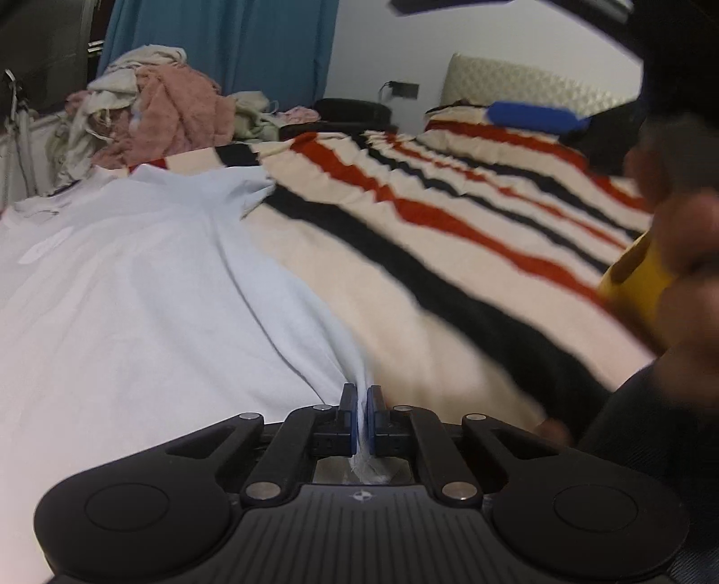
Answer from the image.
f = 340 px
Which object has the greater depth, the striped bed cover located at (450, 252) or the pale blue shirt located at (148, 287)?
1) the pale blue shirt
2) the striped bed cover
2) the striped bed cover
